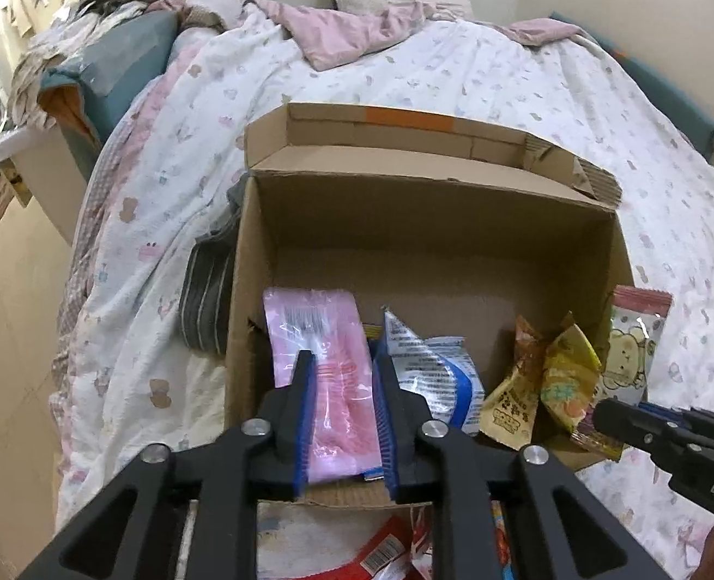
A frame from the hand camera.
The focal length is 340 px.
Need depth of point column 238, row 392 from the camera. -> 15.9cm
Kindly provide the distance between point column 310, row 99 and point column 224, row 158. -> 18.7cm
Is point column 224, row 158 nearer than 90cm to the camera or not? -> Yes
